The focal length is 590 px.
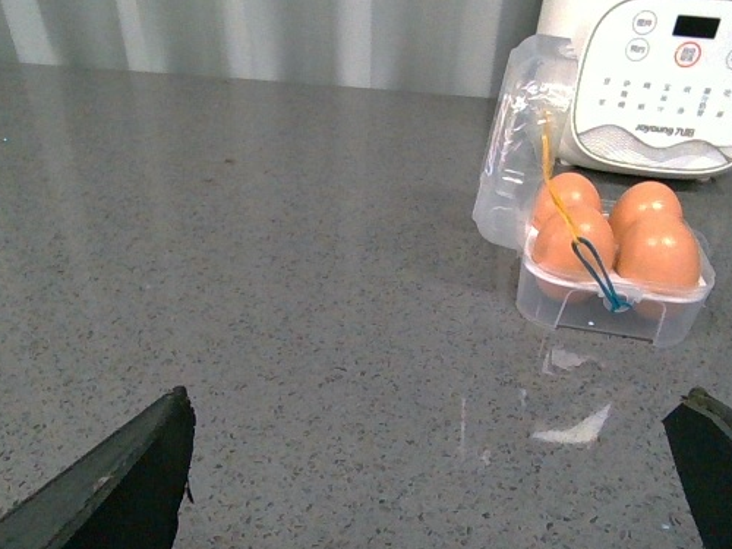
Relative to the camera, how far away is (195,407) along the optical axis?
26.2 centimetres

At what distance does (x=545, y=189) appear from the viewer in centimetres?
33.9

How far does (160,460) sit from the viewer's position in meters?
0.09

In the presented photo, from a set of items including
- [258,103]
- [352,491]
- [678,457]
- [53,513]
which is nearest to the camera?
[53,513]

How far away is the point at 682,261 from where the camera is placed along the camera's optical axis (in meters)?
0.30

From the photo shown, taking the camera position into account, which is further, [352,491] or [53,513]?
[352,491]

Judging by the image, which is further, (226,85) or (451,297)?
(226,85)

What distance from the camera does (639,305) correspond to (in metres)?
0.30

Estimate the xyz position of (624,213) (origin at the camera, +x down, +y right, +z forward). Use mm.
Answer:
(-36, 152, 339)

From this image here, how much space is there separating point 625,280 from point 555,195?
0.06m

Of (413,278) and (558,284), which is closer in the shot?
(558,284)

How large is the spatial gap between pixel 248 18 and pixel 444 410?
2.066ft

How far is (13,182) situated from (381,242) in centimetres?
29.9

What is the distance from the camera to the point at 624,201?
34.5 centimetres

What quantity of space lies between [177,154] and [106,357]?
0.934 ft

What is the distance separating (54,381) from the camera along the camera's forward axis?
0.898ft

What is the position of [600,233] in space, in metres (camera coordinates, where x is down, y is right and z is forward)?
(-0.021, 0.122, 0.301)

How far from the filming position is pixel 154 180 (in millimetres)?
478

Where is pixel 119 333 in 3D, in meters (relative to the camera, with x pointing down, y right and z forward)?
(0.031, -0.129, 0.306)

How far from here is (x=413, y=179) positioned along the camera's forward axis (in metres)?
0.50

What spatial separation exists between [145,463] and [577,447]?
212mm

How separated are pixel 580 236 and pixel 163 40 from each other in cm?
65.1

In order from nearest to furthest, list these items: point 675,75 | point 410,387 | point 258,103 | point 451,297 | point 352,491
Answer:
point 352,491 → point 410,387 → point 451,297 → point 675,75 → point 258,103
